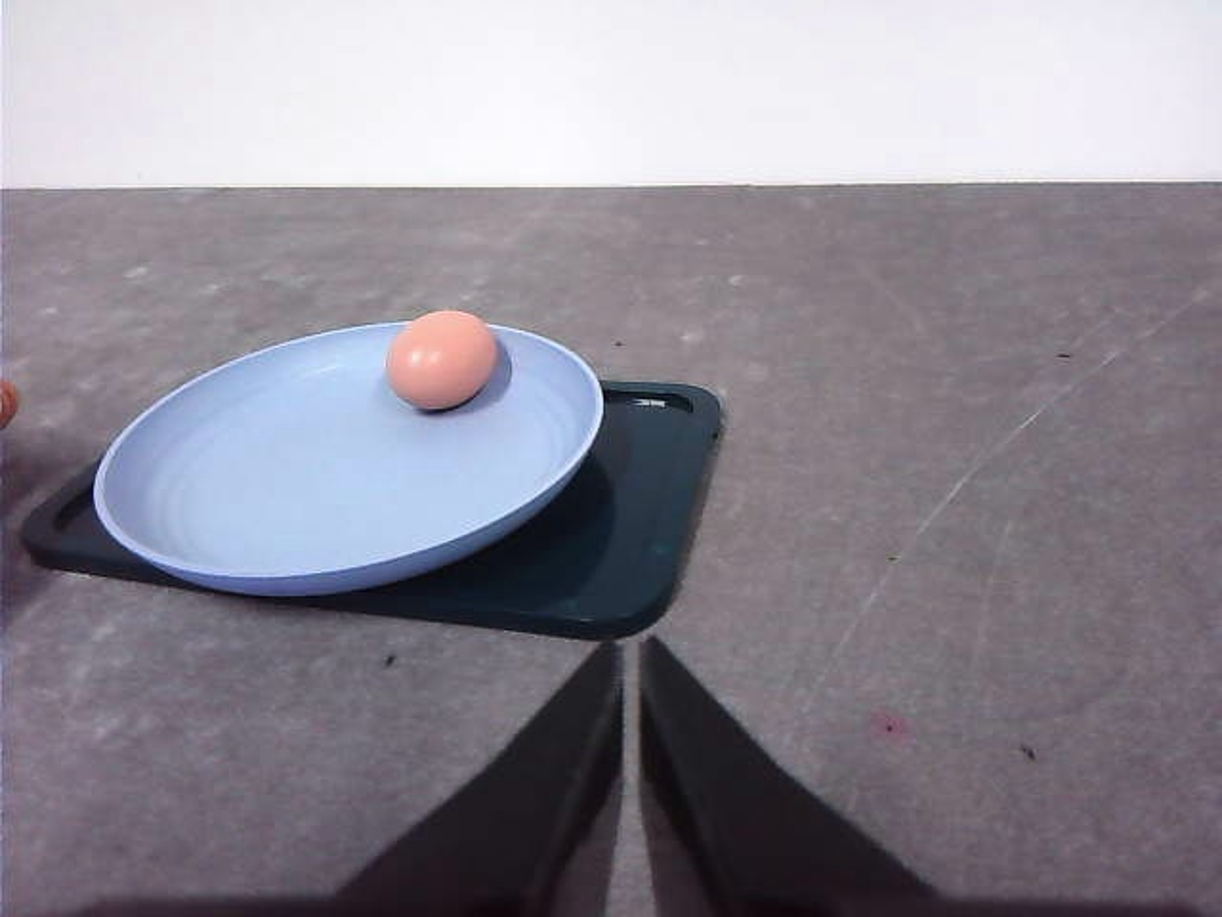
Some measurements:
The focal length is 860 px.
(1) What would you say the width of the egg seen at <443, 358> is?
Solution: 5.2 cm
